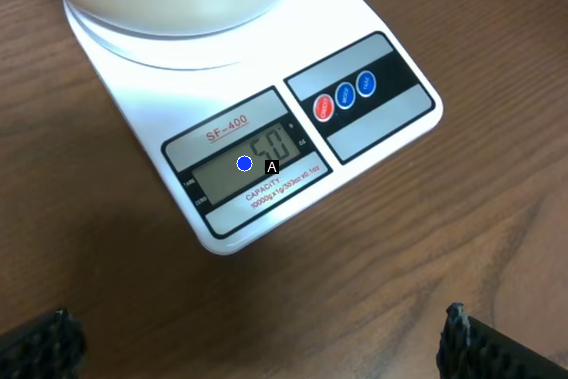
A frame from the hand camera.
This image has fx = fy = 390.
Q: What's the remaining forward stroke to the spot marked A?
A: 10.6 centimeters
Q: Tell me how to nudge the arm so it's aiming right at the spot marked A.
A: 0.9 centimeters left / 0.6 centimeters up
